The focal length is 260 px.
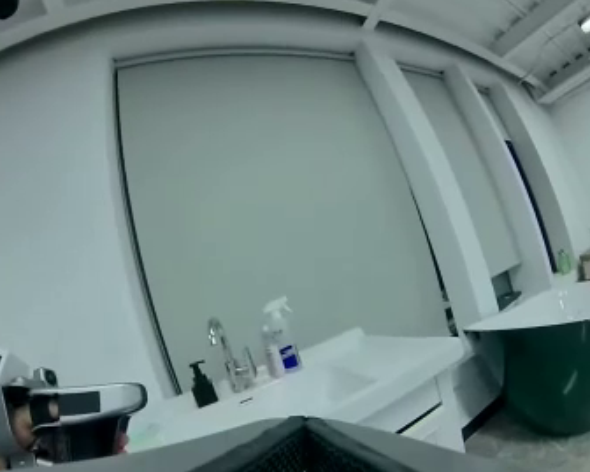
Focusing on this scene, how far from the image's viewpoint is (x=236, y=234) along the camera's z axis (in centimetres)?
118.6

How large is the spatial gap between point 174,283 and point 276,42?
5.266 feet

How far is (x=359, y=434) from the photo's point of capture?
0.259 ft

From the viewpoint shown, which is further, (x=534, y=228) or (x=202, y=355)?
(x=534, y=228)

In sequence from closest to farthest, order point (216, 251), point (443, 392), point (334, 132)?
point (443, 392), point (216, 251), point (334, 132)

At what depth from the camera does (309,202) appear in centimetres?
135.5

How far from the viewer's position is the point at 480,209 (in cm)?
177.0

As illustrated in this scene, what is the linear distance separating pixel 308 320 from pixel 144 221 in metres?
0.846

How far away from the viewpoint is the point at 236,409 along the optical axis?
679 millimetres

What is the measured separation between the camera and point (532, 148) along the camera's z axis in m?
2.166

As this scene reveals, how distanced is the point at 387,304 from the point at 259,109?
127.0 centimetres

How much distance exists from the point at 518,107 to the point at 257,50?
2.721m

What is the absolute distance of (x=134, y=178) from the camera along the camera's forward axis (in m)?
1.126

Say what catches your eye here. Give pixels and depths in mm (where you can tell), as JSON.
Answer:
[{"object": "vanity cabinet", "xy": [339, 371], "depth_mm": 729}, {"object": "bathtub", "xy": [561, 353]}]

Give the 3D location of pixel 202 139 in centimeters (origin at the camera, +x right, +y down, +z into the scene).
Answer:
(-45.0, -48.3, 128.1)

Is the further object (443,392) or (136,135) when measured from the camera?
(136,135)

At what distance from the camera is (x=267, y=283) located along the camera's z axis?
1162 millimetres

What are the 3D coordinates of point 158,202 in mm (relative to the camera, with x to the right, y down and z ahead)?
(-597, -161, 1125)
